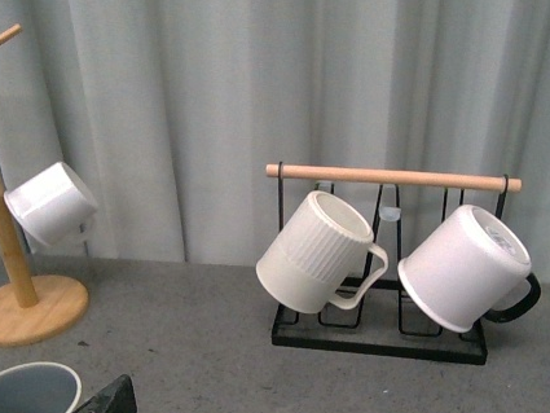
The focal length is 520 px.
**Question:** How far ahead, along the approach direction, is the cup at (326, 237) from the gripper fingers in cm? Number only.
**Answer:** 34.3

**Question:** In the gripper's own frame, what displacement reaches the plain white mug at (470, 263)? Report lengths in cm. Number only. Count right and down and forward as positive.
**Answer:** 14.3, 14.7, 31.6

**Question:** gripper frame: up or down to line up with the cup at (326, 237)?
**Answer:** down

